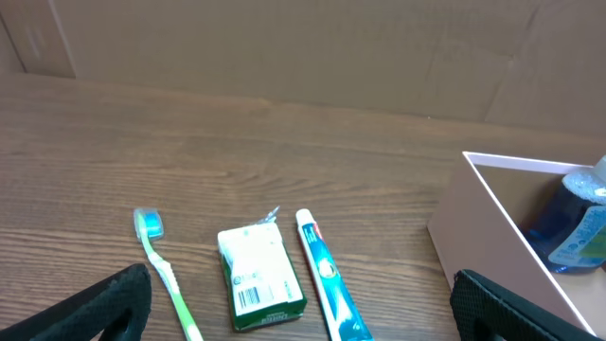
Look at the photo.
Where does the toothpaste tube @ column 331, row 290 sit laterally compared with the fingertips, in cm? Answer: right 2.4 cm
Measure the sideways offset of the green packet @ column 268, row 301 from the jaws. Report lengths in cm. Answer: left 2.6 cm
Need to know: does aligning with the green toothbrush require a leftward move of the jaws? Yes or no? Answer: yes
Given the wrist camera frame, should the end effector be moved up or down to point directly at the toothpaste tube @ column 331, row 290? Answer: down
